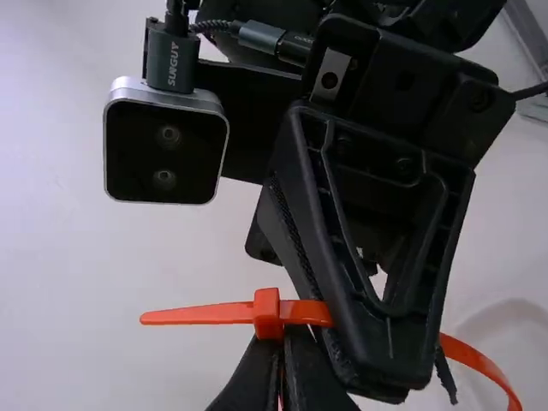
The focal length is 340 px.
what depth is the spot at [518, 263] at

21.3 in

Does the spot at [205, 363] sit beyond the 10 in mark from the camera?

yes

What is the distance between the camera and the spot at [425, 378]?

2.5 in

